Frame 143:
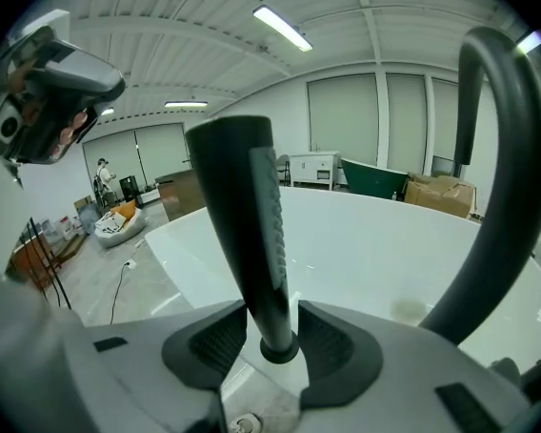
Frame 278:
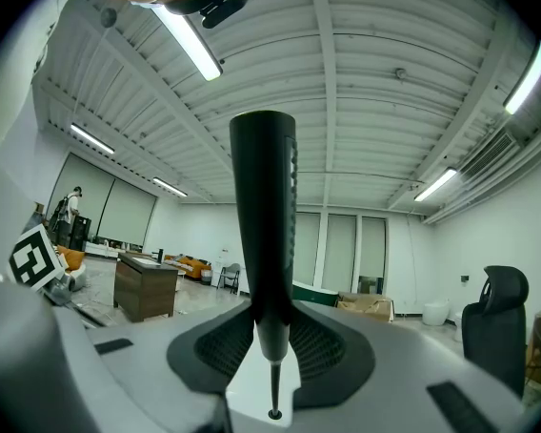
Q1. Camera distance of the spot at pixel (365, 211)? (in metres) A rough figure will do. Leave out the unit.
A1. 3.7

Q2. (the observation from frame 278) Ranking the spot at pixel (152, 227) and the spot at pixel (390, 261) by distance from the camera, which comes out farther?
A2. spot at pixel (152, 227)

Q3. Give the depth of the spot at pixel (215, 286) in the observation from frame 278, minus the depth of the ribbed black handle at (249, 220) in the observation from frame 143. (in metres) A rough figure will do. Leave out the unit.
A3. 3.8

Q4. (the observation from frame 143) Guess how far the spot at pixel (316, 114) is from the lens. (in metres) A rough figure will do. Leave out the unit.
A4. 3.1

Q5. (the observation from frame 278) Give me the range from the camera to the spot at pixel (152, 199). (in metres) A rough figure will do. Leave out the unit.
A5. 4.6

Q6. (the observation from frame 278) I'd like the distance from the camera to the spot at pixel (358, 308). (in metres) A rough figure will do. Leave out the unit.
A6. 1.9

